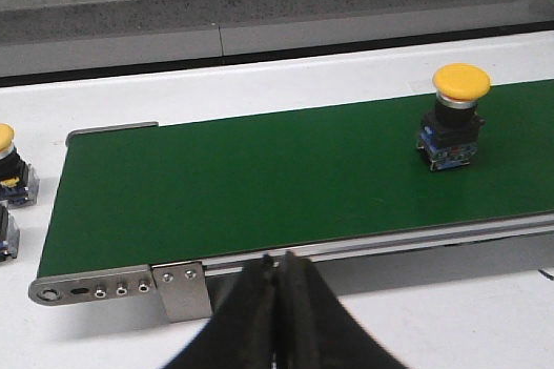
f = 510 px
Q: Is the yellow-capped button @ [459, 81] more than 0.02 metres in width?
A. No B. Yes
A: B. Yes
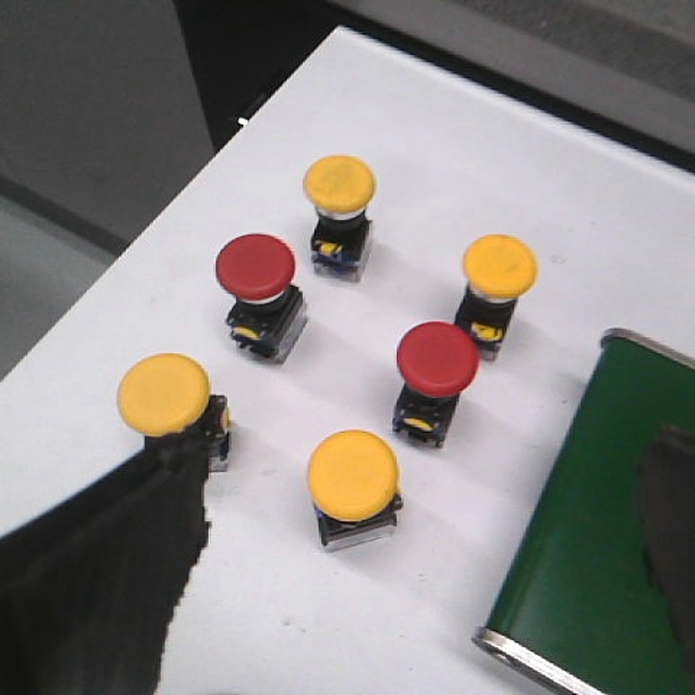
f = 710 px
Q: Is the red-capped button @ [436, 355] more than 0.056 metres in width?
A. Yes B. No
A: B. No
